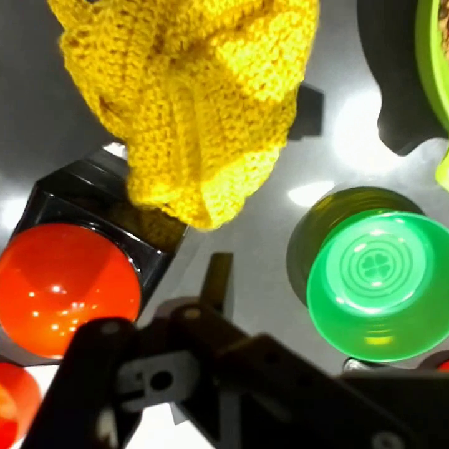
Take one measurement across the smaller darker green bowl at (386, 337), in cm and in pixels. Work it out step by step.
Physical span ≈ 11.5 cm
Edge pixels: (385, 213), (394, 361)
Apparent span = √((394 - 385)² + (361 - 213)²) = 148 px
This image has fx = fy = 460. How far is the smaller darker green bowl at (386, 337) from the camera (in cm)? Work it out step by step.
Depth = focal length × physical span / apparent span = 460 × 11.5 / 148 = 35.7 cm
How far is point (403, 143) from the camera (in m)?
0.342
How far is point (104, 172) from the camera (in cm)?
34.3
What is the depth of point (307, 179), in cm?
35.0
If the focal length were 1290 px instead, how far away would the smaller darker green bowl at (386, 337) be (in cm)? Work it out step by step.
Depth = focal length × physical span / apparent span = 1290 × 11.5 / 148 = 100.2 cm
